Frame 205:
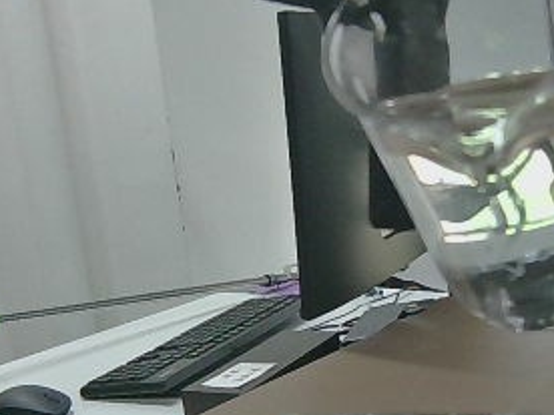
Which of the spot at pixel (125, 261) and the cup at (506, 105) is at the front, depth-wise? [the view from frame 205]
the cup at (506, 105)
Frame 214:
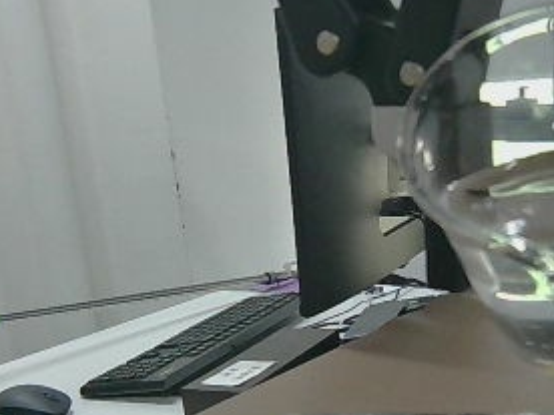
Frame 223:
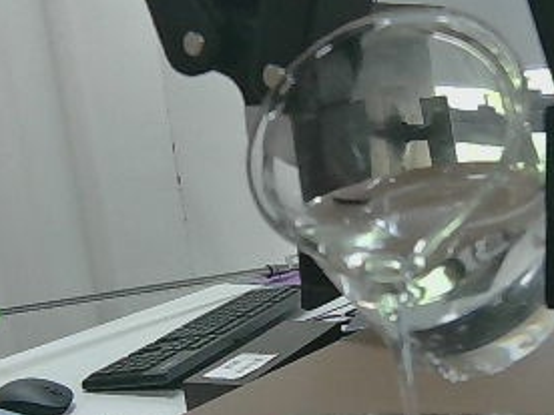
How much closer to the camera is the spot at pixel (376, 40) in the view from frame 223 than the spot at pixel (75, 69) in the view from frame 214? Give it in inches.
97.3 inches
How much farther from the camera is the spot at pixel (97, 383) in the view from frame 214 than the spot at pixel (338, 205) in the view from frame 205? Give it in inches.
7.9 inches
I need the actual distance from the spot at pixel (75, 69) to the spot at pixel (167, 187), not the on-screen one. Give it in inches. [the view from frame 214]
16.6 inches
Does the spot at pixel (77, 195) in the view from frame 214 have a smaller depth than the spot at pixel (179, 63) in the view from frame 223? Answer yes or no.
no
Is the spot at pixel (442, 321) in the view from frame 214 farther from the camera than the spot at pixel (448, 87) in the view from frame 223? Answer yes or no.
yes
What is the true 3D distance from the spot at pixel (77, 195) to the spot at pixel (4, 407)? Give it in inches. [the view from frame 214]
62.5 inches
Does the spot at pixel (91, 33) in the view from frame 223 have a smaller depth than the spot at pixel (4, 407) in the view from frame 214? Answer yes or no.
no
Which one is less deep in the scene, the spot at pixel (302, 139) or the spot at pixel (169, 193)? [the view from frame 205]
the spot at pixel (302, 139)
